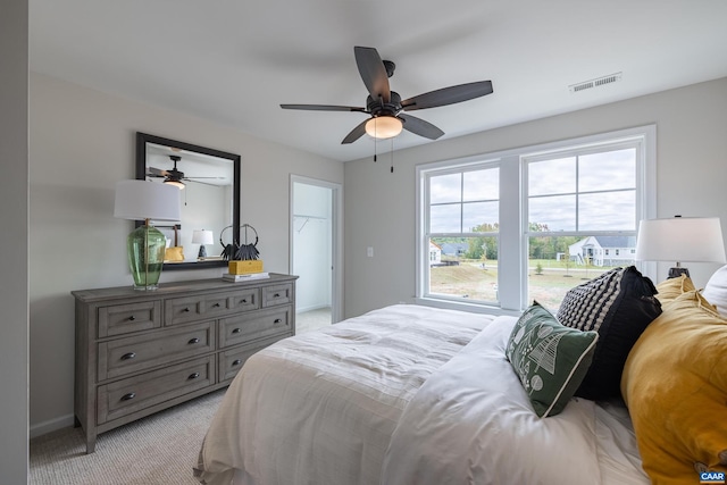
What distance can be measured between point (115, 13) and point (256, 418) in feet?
6.98

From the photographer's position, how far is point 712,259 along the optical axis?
1.79m

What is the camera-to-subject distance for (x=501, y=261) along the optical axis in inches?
127

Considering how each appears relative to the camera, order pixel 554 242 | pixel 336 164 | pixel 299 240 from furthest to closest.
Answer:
pixel 299 240
pixel 336 164
pixel 554 242

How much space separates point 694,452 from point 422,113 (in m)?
2.67

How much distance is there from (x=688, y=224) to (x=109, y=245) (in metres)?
4.04

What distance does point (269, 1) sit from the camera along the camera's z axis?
1.52 m

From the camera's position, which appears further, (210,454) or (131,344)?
(131,344)

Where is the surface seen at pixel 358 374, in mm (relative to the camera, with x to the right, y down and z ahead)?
(-21, 542, 1266)

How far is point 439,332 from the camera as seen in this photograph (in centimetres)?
182

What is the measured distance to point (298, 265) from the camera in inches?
231

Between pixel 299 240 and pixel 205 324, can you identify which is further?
pixel 299 240

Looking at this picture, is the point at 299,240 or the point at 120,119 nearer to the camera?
the point at 120,119

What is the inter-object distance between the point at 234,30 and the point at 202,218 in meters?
1.80

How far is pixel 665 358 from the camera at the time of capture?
0.79 meters

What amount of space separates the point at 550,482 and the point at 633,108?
3033mm

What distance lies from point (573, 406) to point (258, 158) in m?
3.44

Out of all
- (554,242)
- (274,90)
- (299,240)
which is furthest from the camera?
(299,240)

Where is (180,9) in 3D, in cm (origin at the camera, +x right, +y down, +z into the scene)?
(-93, -119, 157)

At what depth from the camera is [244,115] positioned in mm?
2877

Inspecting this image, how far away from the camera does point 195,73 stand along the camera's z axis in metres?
2.16

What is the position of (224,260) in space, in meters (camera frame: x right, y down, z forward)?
(-1.43, 0.19, 3.15)

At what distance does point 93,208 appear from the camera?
2381mm
